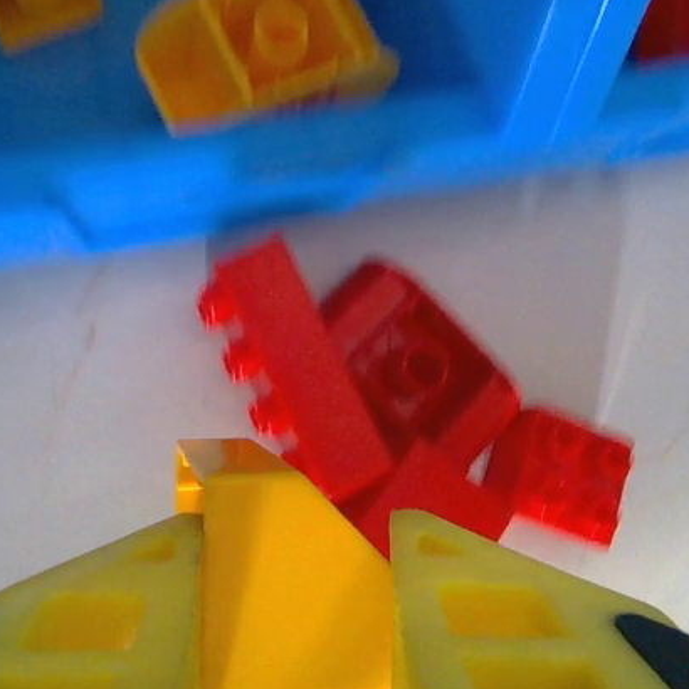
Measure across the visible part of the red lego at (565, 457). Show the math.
Actual span ~ 2.9 cm
Edges: (541, 522), (579, 421)
Apparent span = sqrt((579 - 541)**2 + (522 - 421)**2) = 108 px
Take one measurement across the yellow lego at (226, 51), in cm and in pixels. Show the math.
Actual span ~ 5.8 cm
Edges: (142, 73), (364, 16)
Apparent span = sqrt((364 - 142)**2 + (73 - 16)**2) = 229 px
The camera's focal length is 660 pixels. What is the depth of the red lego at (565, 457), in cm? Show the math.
Depth = focal length * actual span / apparent span = 660 * 2.9 / 108 = 17.7 cm
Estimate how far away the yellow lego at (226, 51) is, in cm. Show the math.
Depth = focal length * actual span / apparent span = 660 * 5.8 / 229 = 16.7 cm
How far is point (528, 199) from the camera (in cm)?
21.6
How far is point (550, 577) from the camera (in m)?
0.071
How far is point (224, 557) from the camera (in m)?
0.079
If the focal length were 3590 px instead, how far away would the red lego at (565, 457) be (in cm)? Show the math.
Depth = focal length * actual span / apparent span = 3590 * 2.9 / 108 = 96.4 cm
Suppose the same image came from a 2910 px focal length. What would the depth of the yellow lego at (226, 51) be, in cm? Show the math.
Depth = focal length * actual span / apparent span = 2910 * 5.8 / 229 = 73.7 cm
